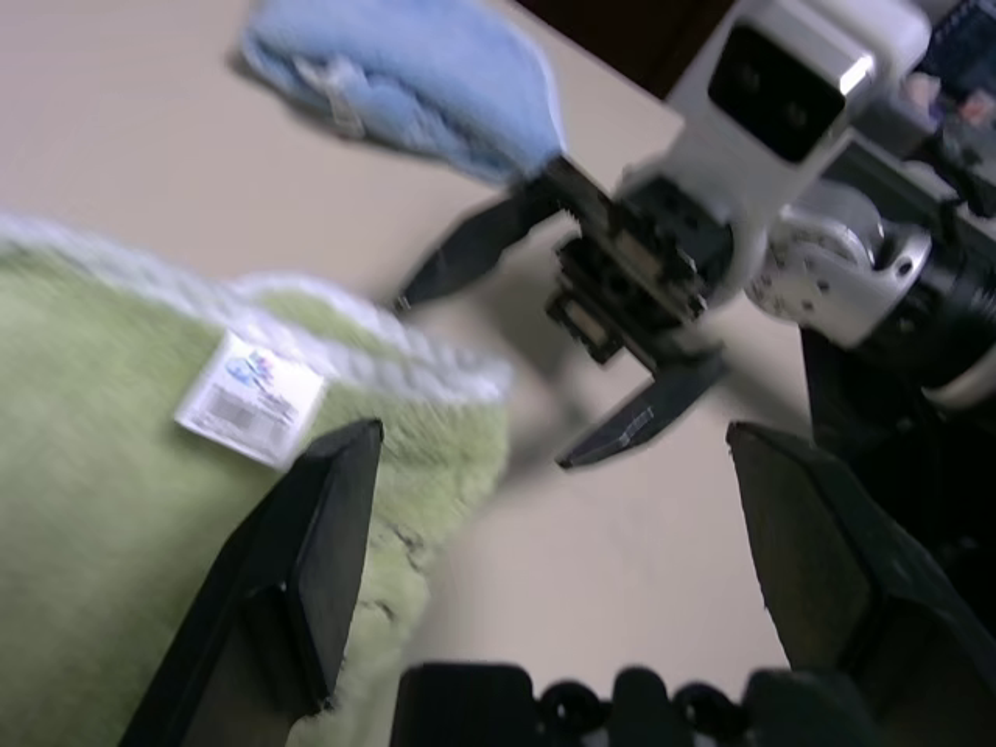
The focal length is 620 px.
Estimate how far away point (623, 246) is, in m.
0.221
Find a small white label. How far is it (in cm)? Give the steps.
Pixel: (254, 400)
Opposite edges: (201, 376), (309, 425)
Size in the image = sqrt((309 - 201)^2 + (425 - 376)^2) = 119 px
Physical size: about 2.7 cm
Depth = focal length * physical size / size in the image = 620 * 2.7 / 119 = 14.1 cm
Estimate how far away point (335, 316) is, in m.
0.162
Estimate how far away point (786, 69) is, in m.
0.171
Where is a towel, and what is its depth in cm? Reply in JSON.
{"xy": [438, 78], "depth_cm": 31.7}
